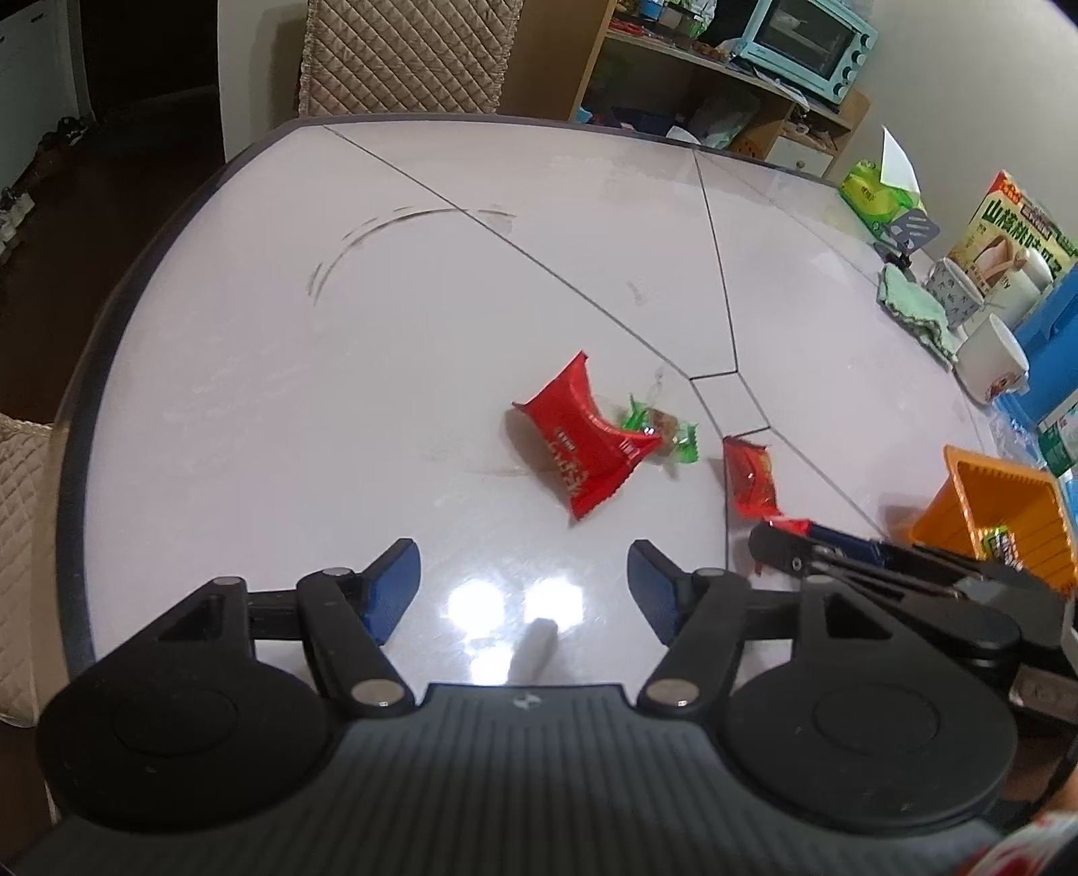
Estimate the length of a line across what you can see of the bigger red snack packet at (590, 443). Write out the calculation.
True size ~ 5.6 cm
Edge pixels: (545, 386), (623, 484)
Apparent size = sqrt((623 - 545)**2 + (484 - 386)**2) = 125 px
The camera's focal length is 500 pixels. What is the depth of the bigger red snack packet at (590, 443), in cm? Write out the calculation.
Distance from the camera = focal length * true size / apparent size = 500 * 5.6 / 125 = 22.4 cm
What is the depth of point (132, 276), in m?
0.239
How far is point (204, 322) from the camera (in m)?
0.237
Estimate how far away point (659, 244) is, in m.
0.378
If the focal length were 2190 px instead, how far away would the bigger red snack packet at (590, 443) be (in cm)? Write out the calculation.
Distance from the camera = focal length * true size / apparent size = 2190 * 5.6 / 125 = 98.1 cm
